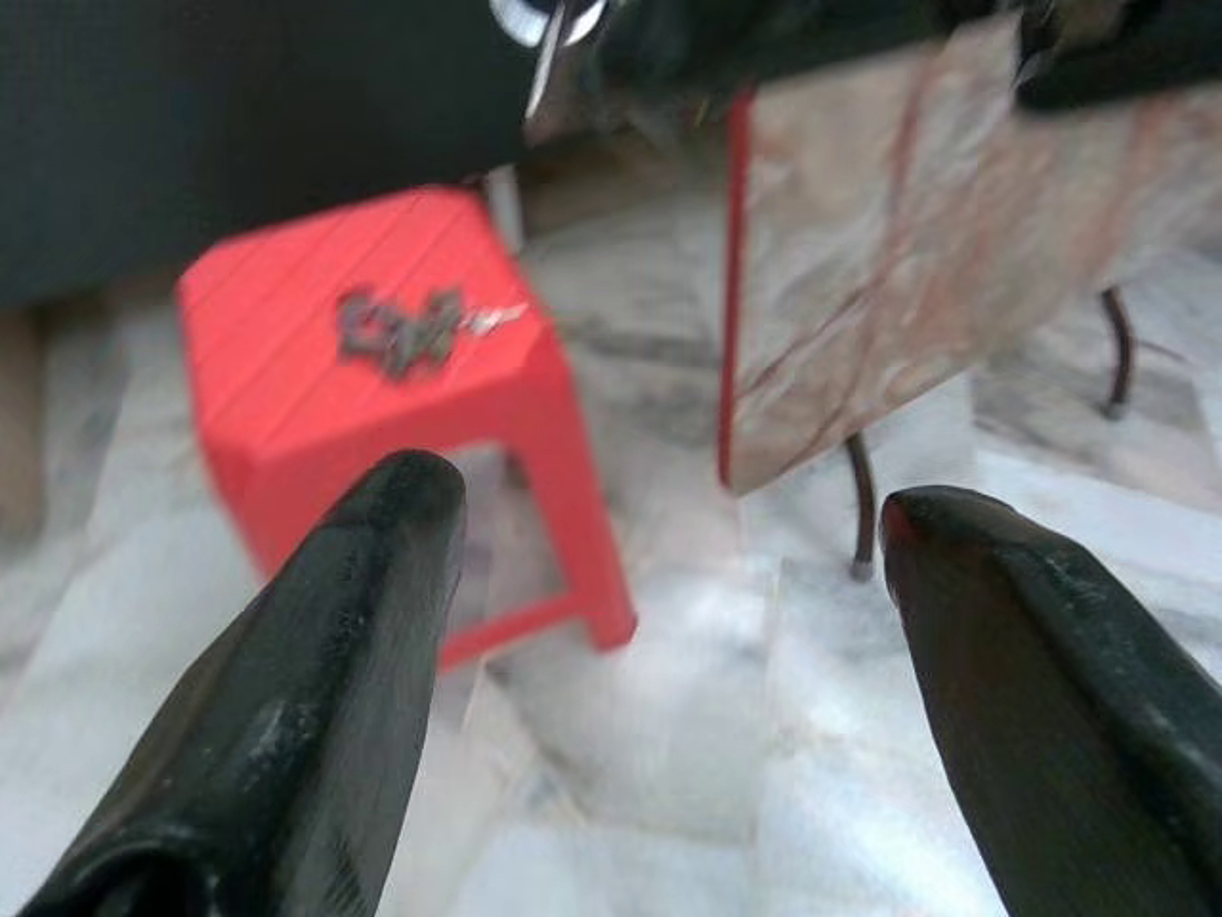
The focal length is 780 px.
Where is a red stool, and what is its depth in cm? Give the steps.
Location: (294, 419)
Edge pixels: (223, 495), (577, 401)
Size in pixels = sqrt((577 - 223)^2 + (495 - 401)^2) = 366 px
Physical size ≈ 25.9 cm
Depth = focal length * physical size / size in pixels = 780 * 25.9 / 366 = 55.2 cm
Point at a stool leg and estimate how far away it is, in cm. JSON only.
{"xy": [1114, 306], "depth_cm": 98.8}
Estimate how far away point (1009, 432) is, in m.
1.11
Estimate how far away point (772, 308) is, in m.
0.59
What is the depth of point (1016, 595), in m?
0.07
